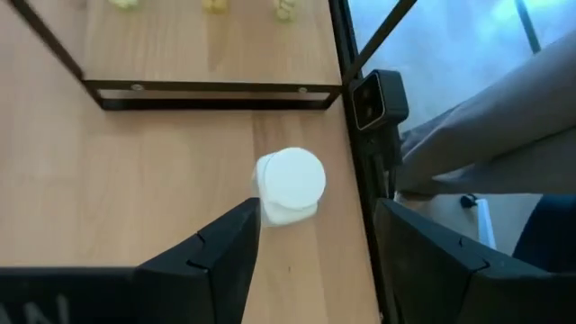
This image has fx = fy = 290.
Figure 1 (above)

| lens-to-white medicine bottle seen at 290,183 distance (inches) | 7.1 |
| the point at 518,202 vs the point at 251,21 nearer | point at 251,21 |
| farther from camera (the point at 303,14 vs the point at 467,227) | point at 467,227 |
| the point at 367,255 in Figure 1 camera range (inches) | 10.7 |
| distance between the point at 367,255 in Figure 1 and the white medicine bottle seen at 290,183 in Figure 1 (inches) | 5.4 |
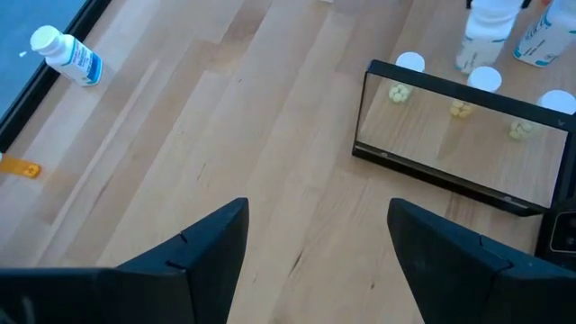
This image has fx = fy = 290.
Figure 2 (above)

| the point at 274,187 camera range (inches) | 14.9 |
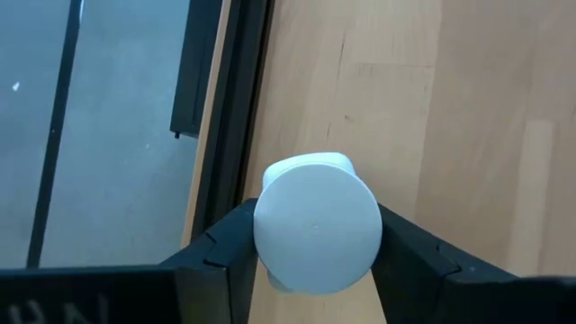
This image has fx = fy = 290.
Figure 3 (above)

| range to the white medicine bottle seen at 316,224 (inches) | 3.7 |
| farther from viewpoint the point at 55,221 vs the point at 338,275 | point at 55,221 |
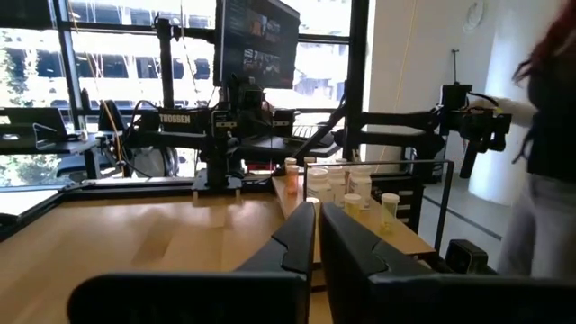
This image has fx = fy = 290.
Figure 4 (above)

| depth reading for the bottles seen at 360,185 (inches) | 21.4 |
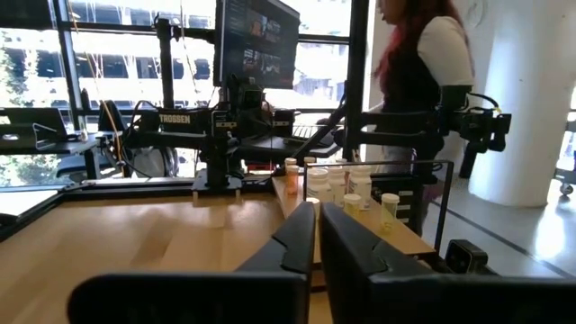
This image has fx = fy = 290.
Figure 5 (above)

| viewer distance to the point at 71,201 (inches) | 27.7 |
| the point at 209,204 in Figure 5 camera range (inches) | 27.4 |
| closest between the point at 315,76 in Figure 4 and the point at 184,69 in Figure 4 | point at 184,69 in Figure 4 |
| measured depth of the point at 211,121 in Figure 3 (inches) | 7.6 |
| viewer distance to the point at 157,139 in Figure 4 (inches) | 30.7 |
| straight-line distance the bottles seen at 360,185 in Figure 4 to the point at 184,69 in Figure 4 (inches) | 107.8 |
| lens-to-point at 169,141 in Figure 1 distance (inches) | 10.0 |
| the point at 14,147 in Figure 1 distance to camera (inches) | 8.8 |
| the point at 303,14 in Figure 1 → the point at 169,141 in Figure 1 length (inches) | 6.6 |
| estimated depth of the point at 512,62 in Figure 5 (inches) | 96.4 |
